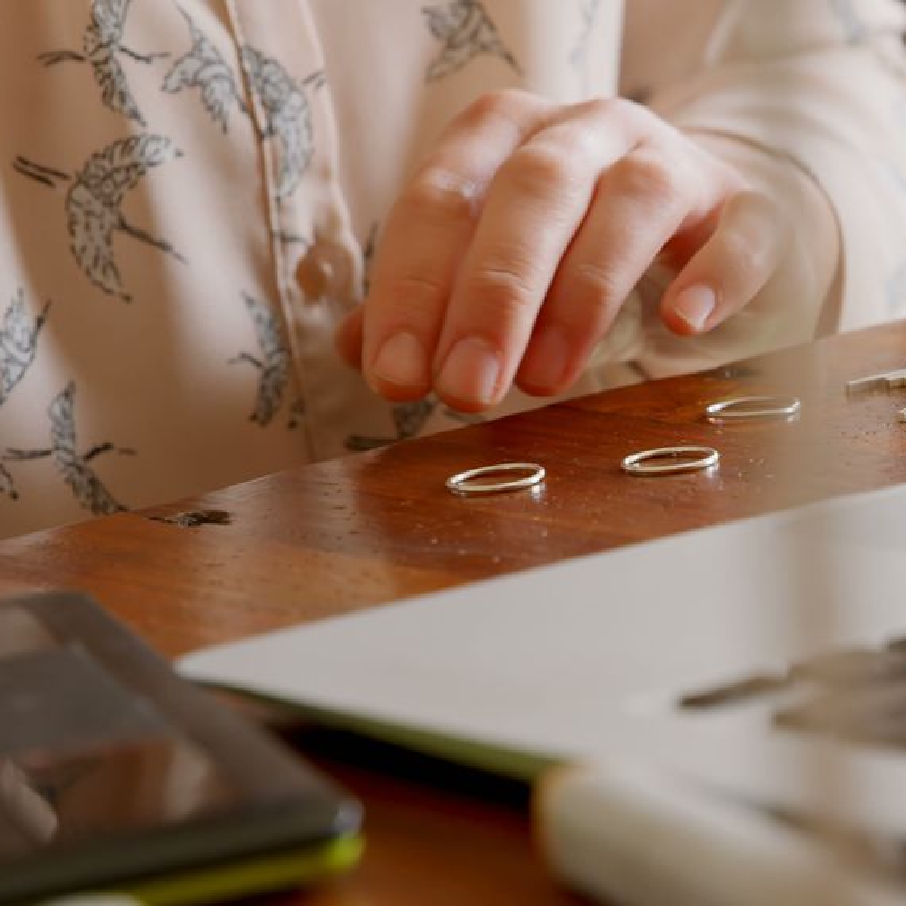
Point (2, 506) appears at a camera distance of 87.8cm.
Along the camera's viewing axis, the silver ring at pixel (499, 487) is 65.9cm out.
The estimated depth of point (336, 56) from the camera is 96.6cm.
